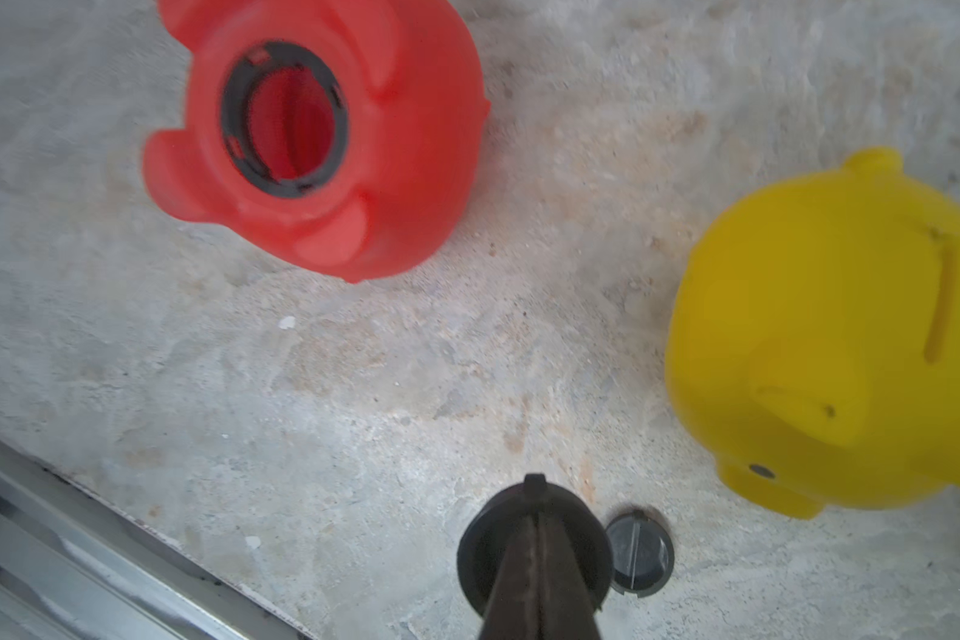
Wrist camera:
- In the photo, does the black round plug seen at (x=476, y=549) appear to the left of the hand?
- Yep.
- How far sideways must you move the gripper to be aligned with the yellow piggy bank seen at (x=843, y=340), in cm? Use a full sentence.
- The left/right gap between the gripper fingers and the yellow piggy bank seen at (x=843, y=340) measures 8.4 centimetres right.
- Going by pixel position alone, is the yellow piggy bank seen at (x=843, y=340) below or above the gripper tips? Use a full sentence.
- The yellow piggy bank seen at (x=843, y=340) appears above the gripper tips in the photo.
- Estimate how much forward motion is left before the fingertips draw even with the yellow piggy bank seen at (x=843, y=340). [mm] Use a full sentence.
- The yellow piggy bank seen at (x=843, y=340) lies ahead of the gripper tips, along the gripper axis, by 34 millimetres.
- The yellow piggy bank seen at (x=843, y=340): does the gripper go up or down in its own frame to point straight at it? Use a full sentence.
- In the gripper frame, the vertical direction toward the yellow piggy bank seen at (x=843, y=340) is up.
